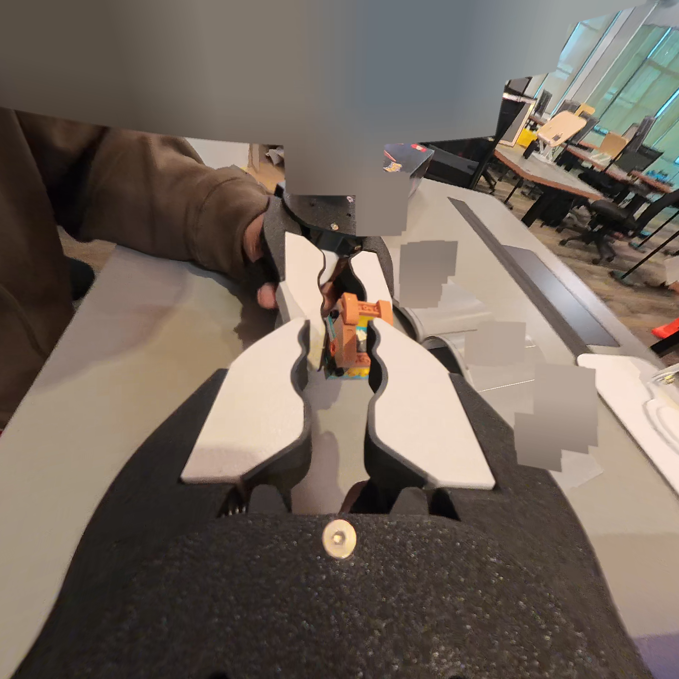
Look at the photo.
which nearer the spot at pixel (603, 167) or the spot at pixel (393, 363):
spot at pixel (393, 363)
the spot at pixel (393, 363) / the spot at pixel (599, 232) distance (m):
4.56
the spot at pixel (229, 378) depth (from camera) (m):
0.09
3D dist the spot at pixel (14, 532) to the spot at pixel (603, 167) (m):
5.23
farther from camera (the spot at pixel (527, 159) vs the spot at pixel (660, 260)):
spot at pixel (660, 260)
